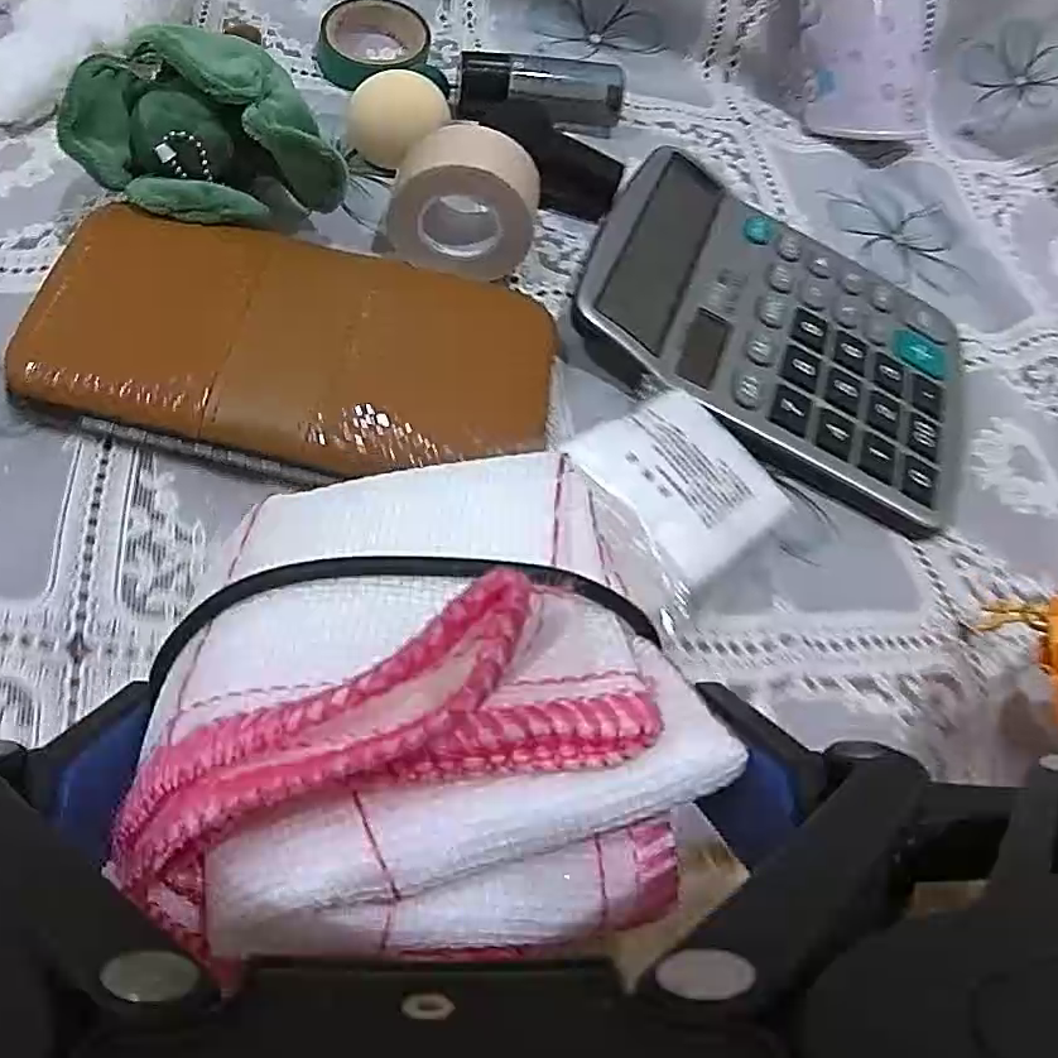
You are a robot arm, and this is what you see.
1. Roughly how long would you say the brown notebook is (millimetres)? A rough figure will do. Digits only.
148
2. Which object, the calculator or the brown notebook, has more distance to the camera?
calculator
